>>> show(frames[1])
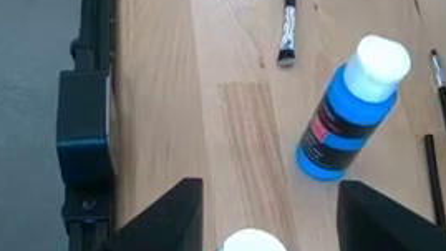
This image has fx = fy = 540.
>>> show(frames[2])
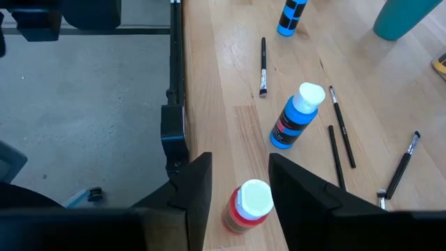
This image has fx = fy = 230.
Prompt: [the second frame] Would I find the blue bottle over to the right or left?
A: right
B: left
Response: A: right

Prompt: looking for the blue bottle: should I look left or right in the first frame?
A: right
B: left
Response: A: right

